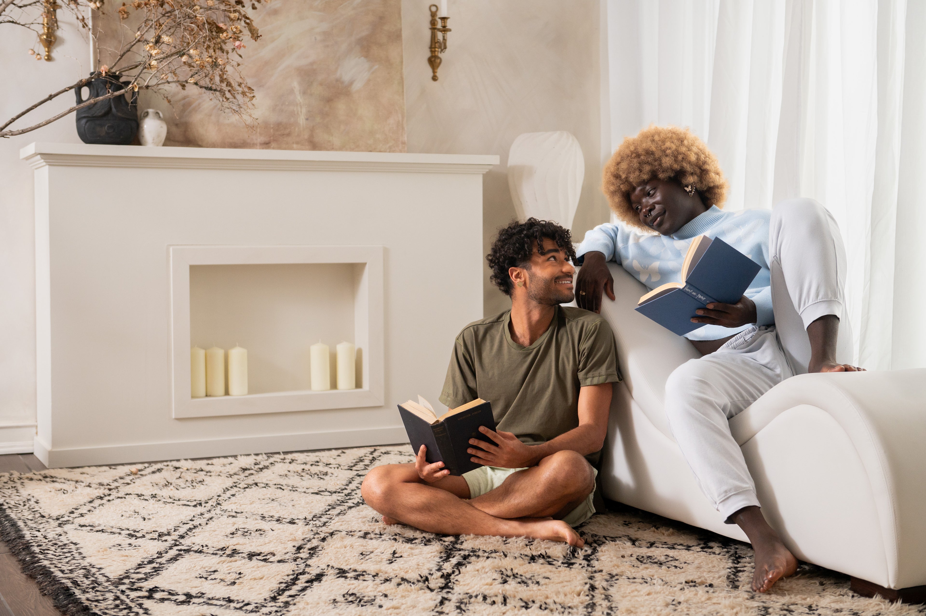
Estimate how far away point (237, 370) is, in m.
3.014
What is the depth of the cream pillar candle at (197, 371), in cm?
297.1
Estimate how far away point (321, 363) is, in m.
3.121
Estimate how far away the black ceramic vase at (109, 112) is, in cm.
288.1
